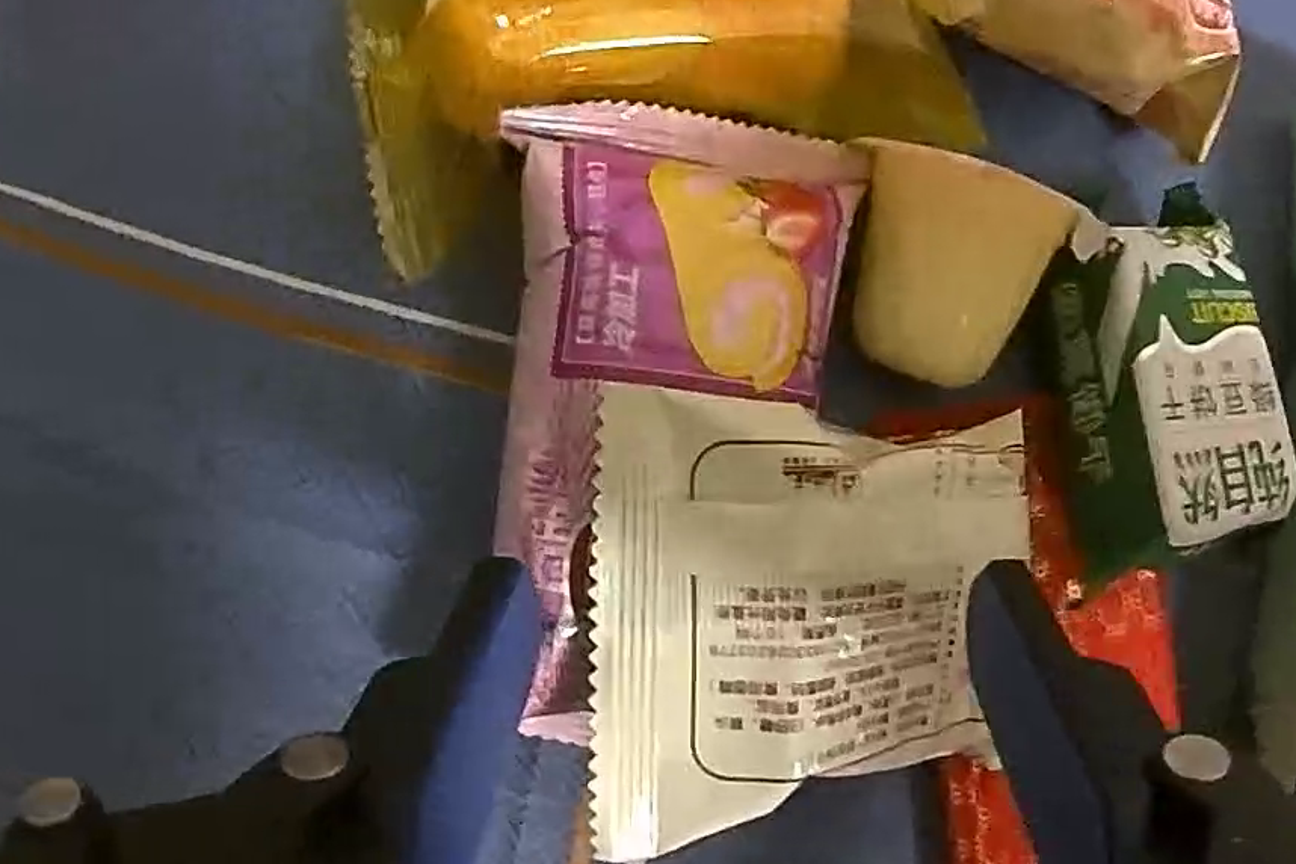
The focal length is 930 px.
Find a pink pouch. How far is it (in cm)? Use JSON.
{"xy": [686, 248], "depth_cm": 13.5}
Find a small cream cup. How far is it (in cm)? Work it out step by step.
Position in the image: (962, 234)
Edges: (896, 371), (976, 159)
Apparent span = √((976 − 896)² + (371 − 159)²) = 227 px
Physical span ≈ 4.0 cm
Depth = focal length × physical span / apparent span = 930 × 4.0 / 227 = 16.4 cm
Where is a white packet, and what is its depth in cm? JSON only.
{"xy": [787, 568], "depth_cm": 12.0}
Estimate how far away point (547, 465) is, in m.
0.127
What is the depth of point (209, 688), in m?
0.137
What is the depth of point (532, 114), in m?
0.139
